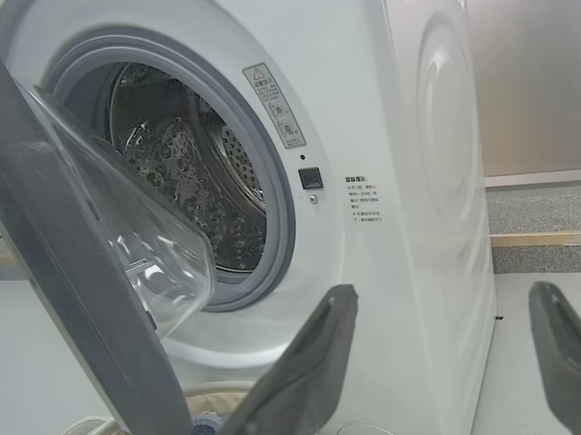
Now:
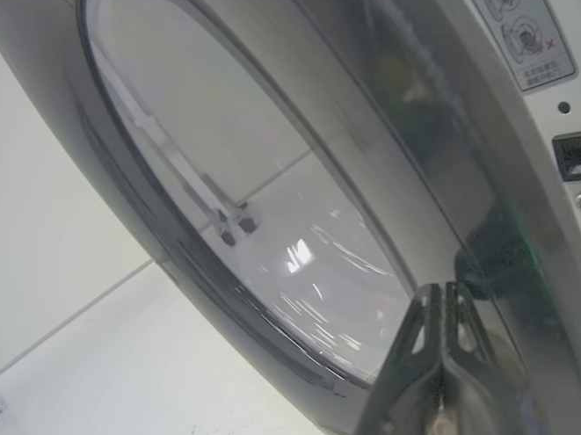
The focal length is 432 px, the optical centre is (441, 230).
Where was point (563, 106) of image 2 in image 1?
[302, 156]
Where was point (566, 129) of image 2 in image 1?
[303, 166]
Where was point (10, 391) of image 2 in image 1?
out of view
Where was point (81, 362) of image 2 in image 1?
out of view
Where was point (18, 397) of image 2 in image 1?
out of view
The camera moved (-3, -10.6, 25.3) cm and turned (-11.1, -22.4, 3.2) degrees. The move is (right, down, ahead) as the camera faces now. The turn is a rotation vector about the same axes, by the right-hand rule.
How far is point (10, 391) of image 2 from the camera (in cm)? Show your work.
In image 1: out of view, so can't triangulate
Depth ≈ 139.5 cm
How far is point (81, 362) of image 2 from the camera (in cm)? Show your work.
In image 1: out of view, so can't triangulate
Depth ≈ 139.3 cm
